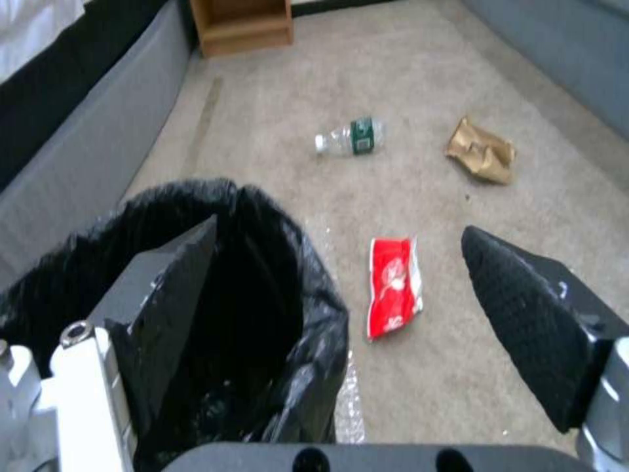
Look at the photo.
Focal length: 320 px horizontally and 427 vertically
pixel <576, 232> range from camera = 602mm
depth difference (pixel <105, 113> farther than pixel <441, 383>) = 308mm
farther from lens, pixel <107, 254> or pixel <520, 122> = Pixel <520, 122>
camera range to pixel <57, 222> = 607mm
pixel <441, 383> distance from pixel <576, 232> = 381mm
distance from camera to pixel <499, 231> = 623mm
